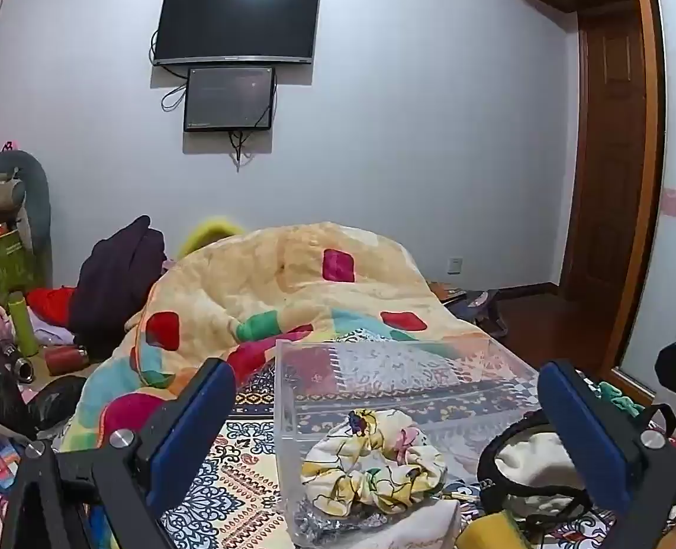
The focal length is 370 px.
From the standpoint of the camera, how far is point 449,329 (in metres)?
0.722

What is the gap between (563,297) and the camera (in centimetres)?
214.9

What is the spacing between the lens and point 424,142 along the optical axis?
1746 mm

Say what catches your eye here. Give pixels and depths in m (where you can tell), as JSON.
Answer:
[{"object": "bunched yellow quilt", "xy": [281, 290], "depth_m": 0.850}, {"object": "floral scrunchie", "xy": [370, 468], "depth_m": 0.203}, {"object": "clear plastic box", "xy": [405, 379]}]

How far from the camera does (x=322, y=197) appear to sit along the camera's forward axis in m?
1.723

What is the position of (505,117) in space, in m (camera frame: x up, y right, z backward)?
(0.910, 0.947, -1.796)

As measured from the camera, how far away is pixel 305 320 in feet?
2.338

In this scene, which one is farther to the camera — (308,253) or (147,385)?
(308,253)

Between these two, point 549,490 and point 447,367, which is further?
point 447,367

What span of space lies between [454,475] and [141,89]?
5.892 ft

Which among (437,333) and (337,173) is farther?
(337,173)

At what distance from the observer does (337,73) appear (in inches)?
60.41

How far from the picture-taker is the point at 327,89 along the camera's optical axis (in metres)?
1.551

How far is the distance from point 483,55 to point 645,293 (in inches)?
59.30

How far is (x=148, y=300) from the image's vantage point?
0.800 m

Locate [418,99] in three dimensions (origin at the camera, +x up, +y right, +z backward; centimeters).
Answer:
(88.7, 38.7, -166.2)

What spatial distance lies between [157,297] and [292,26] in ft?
4.251

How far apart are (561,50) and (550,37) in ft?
0.412
